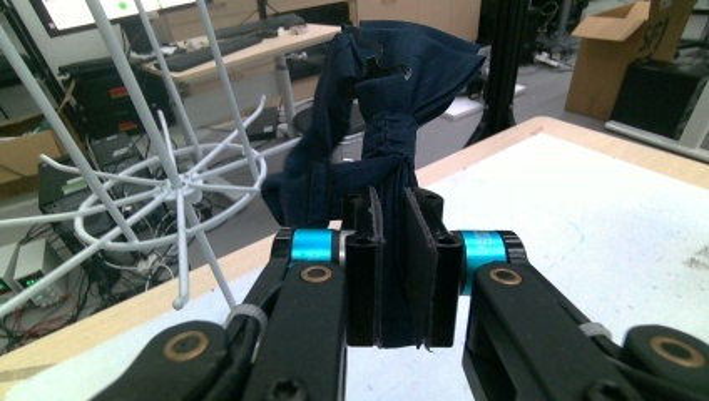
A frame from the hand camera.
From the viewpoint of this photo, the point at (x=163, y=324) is 36.9 cm away.
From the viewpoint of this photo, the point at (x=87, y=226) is 125.3 cm away.
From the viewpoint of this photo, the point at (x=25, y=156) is 187.1 cm away.
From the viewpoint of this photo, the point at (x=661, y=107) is 182.5 cm away.
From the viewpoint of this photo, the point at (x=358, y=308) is 8.0 cm away.
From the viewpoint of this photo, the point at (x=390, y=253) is 9.0 cm away.
